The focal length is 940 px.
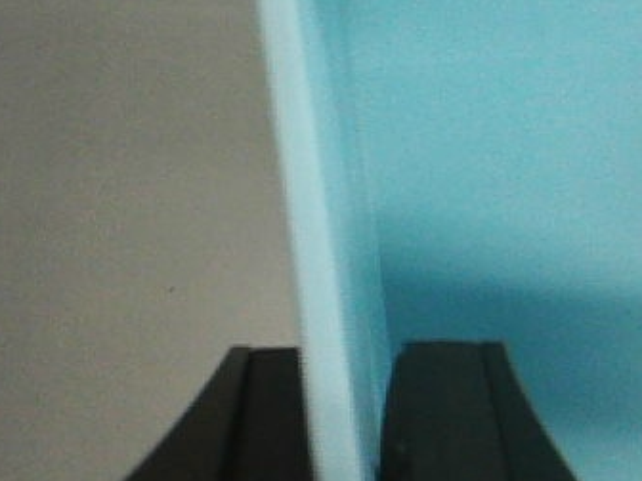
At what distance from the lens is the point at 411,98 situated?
0.21 m

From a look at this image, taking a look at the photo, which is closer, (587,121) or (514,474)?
(514,474)

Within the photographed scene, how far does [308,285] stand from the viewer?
0.290 ft

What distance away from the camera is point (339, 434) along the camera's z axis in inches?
3.23

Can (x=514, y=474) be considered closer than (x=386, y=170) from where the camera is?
Yes

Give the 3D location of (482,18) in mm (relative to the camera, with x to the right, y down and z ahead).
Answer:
(38, -53, 219)

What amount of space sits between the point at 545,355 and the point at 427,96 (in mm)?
63

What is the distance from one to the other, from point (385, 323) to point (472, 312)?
1.9 cm

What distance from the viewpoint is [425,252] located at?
0.20 meters

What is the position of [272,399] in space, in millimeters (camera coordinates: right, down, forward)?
(-5, 16, 99)

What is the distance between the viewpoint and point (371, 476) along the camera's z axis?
9.1 cm

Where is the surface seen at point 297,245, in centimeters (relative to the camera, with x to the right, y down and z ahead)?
(-0.2, 0.0, 9.3)

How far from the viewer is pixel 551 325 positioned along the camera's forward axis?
0.641ft

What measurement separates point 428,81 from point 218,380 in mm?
128

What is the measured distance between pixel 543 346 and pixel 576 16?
0.08 meters

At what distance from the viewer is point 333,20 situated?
214 mm

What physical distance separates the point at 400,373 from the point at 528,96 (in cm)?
11.9

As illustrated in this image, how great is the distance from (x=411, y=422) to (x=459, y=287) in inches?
4.29

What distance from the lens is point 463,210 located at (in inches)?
7.97

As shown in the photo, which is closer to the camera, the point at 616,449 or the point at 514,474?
the point at 514,474

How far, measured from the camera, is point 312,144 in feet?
0.32
